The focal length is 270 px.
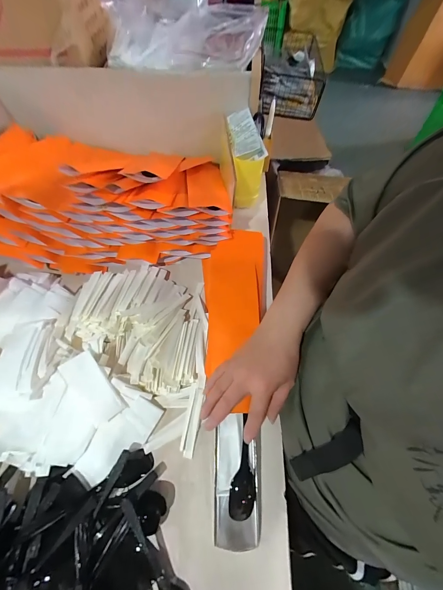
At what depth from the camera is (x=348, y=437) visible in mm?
276

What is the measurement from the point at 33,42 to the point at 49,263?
1.387 ft

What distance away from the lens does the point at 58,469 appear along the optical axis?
35.9 centimetres

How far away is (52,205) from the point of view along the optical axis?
46.0 cm

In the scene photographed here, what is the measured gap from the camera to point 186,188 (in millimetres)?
518

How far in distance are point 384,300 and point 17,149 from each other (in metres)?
0.646

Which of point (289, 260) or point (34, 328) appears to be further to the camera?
point (289, 260)

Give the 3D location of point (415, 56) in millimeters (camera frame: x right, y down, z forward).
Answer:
(1304, -1604, 1807)

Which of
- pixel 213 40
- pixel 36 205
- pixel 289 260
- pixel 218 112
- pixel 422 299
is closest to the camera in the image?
pixel 422 299

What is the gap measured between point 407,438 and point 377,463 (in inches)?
1.87

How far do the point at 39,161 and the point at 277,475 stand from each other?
0.651 metres

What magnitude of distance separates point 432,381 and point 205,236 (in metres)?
0.397

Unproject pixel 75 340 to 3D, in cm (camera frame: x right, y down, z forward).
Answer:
(-23.4, 7.3, 43.2)

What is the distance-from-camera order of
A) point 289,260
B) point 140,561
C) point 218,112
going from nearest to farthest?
point 140,561
point 218,112
point 289,260

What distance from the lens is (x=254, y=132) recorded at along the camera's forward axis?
531 millimetres

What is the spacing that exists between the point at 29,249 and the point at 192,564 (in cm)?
52.8

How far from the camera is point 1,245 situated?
1.526 ft

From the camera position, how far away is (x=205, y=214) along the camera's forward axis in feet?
1.544

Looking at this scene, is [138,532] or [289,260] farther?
[289,260]

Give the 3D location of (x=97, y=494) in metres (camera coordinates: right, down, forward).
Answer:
(-0.155, 0.249, 0.337)

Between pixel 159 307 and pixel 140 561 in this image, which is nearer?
pixel 140 561

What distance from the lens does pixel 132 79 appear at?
528 millimetres

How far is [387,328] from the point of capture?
0.225 m
